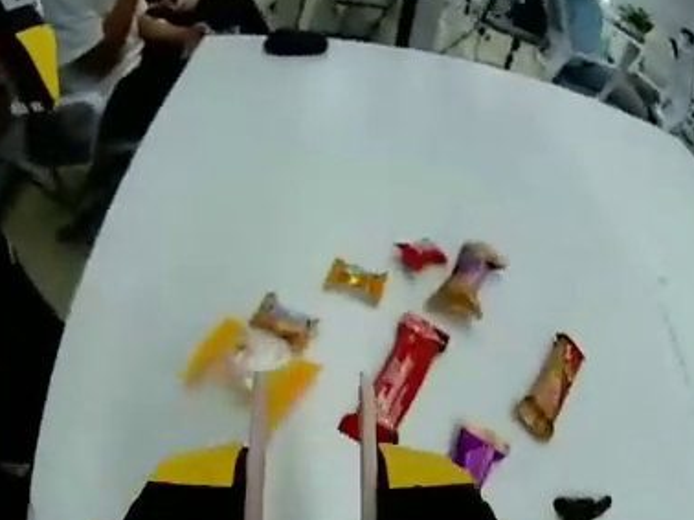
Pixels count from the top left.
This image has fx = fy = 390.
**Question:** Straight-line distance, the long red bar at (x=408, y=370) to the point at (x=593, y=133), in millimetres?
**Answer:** 590

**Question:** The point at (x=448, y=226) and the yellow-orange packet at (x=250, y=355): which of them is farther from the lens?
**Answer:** point at (x=448, y=226)

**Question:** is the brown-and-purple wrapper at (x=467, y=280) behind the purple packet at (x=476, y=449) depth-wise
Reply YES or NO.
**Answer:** YES.

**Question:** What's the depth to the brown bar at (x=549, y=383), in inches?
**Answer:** 10

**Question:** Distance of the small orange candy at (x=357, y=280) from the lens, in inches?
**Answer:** 11

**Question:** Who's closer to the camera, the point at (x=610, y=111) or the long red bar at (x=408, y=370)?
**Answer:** long red bar at (x=408, y=370)

